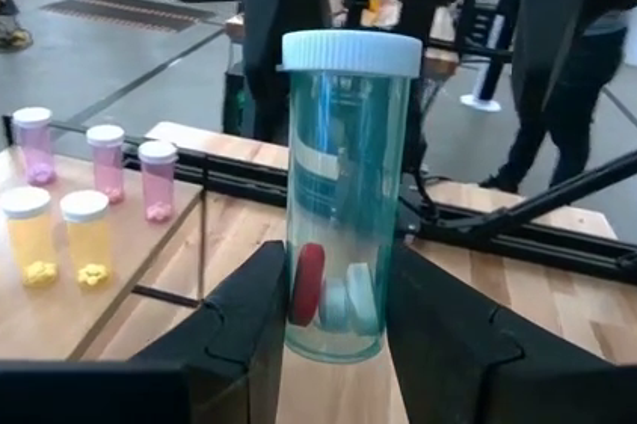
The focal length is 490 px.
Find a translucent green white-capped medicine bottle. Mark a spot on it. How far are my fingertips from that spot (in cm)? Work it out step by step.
Where the fingertips would meet: at (342, 267), depth ~ 11.0 cm
Translucent green white-capped medicine bottle: at (340, 193), depth ~ 9.1 cm
Ahead = object depth - fingertip depth = 9.1 - 11.0 = -1.9 cm
Right of the fingertips ~ -0.2 cm
Down from the fingertips ~ -1.7 cm
Straight-line distance = sqrt(ahead**2 + right**2 + down**2) = sqrt((-1.9)**2 + (-0.2)**2 + (-1.7)**2) = 2.6 cm
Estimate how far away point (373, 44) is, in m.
0.085
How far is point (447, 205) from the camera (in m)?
0.693
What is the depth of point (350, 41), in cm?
8.5
